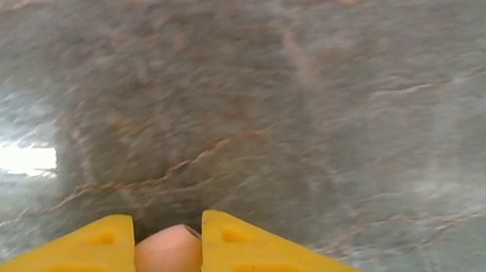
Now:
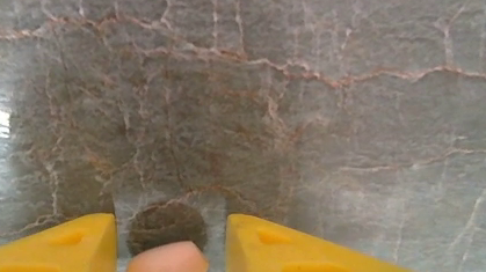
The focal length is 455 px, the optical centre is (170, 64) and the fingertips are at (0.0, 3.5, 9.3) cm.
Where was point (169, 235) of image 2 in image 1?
[207, 191]
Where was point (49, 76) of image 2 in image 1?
[59, 41]
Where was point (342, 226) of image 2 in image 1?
[389, 157]
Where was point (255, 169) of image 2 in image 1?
[283, 107]
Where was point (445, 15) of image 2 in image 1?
out of view
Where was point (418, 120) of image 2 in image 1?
[450, 28]
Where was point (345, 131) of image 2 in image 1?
[371, 51]
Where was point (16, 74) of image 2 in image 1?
[28, 43]
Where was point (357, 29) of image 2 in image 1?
out of view
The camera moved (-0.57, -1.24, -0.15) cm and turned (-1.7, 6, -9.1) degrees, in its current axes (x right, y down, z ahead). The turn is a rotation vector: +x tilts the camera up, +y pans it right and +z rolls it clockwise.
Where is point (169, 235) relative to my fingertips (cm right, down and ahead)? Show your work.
In image 1: (207, 191)
Lens distortion: small
Without the rotation = (207, 191) rotated by (1.7, -6, 9.1) degrees = (140, 177)
Parallax in y = 177 - 235 = -58 px
Pixels from centre = 177 - 64 = 113 px
Depth = (focal length * move down - pixels from centre * move ahead) / parallax = (455 * (-1.24) - 113 * (-0.15)) / (-58) = (-564.2 - (-16.95)) / (-58) = -547.25 / (-58) = 9.4 cm
Right of the camera = (x - centre x) * depth / focal length = (169 - 170) * 9.4 / 455 = 0.0 cm
Down from the camera = (y - centre y) * depth / focal length = (235 - 64) * 9.4 / 455 = 3.5 cm
From the fingertips = (right, down, depth) - fingertips = (0.0, 3.5, 9.4) - (0.0, 3.5, 9.3) = (0.0, 0.0, 0.1) cm
Between the fingers? yes
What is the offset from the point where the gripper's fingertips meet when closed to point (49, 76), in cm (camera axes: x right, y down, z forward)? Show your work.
In image 1: (59, 41)
Lens distortion: small
Without the rotation = (59, 41) rotated by (1.7, -6, 9.1) degrees = (13, 5)
Parallax in y = 5 - 76 = -71 px
Pixels from centre = 5 - 64 = -59 px
Depth = (focal length * move down - pixels from centre * move ahead) / parallax = (455 * (-1.24) - (-59) * (-0.15)) / (-71) = (-564.2 - 8.85) / (-71) = -573.05 / (-71) = 8.1 cm
Right of the camera = (x - centre x) * depth / focal length = (49 - 170) * 8.1 / 455 = -2.2 cm
Down from the camera = (y - centre y) * depth / focal length = (76 - 64) * 8.1 / 455 = 0.2 cm
From the fingertips = (right, down, depth) - fingertips = (-2.2, 0.2, 8.1) - (0.0, 3.5, 9.3) = (-2.2, -3.3, -1.2) cm
Between the fingers? no
